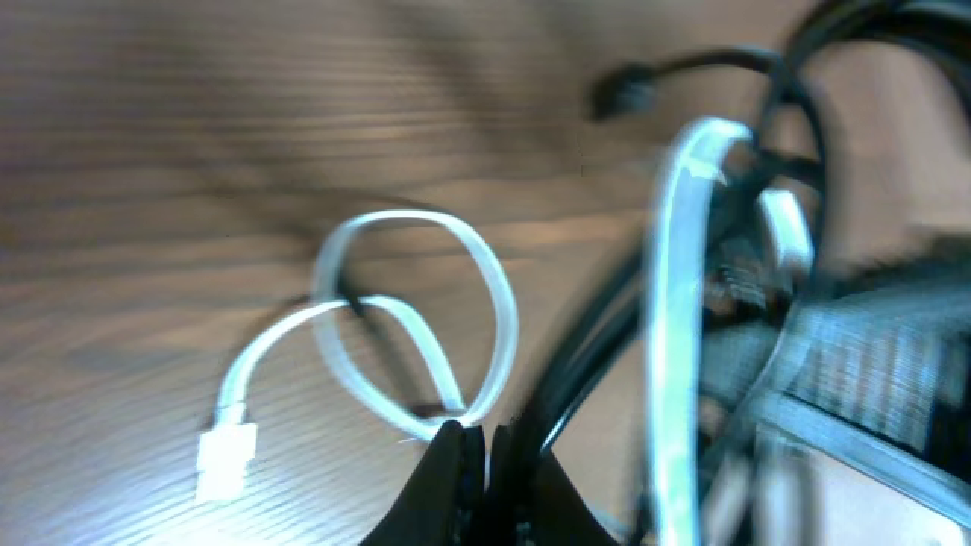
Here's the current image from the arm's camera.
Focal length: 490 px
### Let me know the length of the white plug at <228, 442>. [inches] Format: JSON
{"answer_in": 1.1}

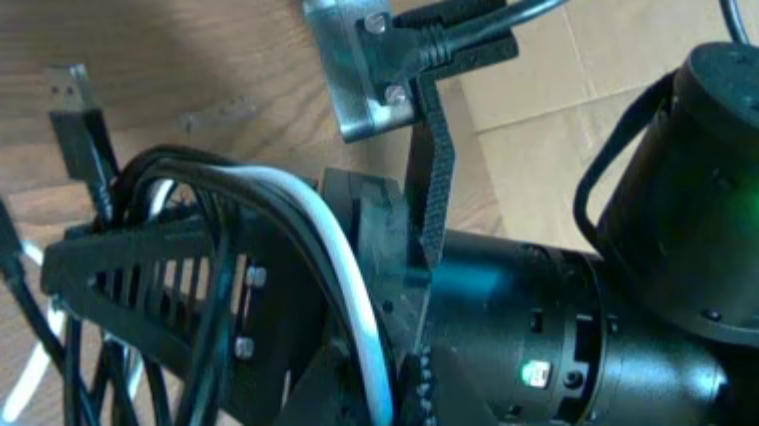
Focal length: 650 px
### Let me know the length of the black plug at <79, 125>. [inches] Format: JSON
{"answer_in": 1.8}

